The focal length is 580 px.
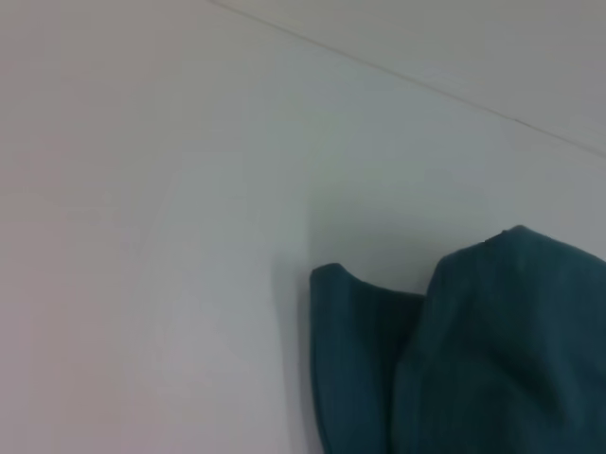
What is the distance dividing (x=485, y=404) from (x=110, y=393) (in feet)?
0.44

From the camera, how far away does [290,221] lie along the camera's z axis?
0.26 metres

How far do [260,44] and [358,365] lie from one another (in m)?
0.20

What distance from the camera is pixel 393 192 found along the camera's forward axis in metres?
0.30

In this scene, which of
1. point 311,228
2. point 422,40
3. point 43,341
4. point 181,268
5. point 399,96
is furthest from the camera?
point 422,40

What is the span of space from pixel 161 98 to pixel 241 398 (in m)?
0.15

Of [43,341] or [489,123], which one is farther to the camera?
[489,123]

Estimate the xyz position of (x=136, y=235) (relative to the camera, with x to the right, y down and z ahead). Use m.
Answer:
(-0.062, 0.002, 0.224)

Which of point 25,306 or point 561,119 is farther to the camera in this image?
point 561,119

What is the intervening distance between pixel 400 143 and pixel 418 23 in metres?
0.14

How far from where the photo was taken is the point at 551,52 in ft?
1.57

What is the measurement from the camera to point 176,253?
227mm

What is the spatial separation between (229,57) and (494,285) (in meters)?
0.18

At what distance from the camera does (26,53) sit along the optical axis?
0.26m

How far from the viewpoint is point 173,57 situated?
0.29 m

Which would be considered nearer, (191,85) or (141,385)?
(141,385)

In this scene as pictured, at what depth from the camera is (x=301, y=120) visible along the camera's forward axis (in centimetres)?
30.6

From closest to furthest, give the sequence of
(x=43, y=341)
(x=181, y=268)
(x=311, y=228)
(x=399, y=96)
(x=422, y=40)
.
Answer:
(x=43, y=341), (x=181, y=268), (x=311, y=228), (x=399, y=96), (x=422, y=40)

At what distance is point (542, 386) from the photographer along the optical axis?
217mm

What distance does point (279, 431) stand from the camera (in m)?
0.20

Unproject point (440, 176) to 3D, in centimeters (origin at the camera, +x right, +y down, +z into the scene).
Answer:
(8.2, -3.1, 32.8)

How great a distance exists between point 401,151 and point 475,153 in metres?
0.06

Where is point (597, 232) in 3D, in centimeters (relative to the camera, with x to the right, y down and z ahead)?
(18.5, 0.1, 35.9)
